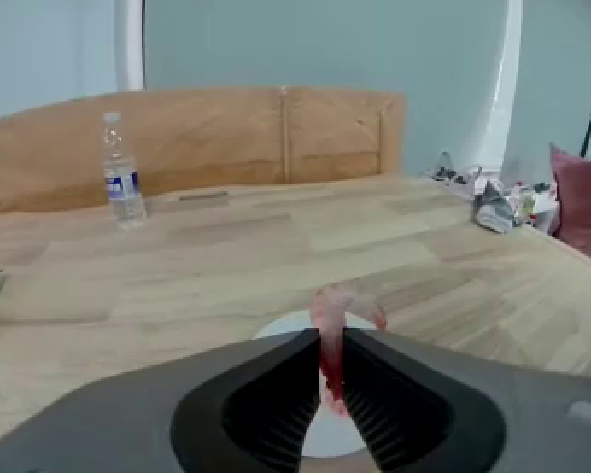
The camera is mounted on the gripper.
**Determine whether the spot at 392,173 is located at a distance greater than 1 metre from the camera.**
Nope.

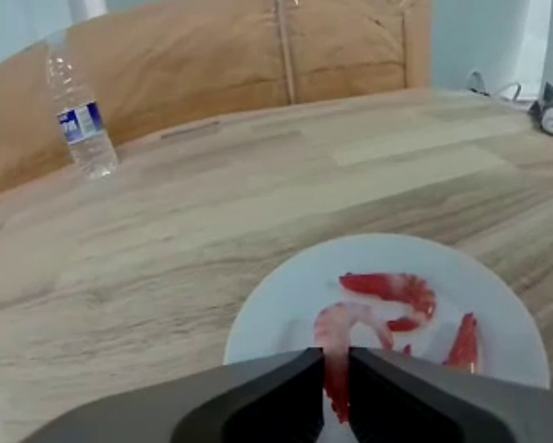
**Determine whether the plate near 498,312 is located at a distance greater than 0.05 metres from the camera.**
Yep.

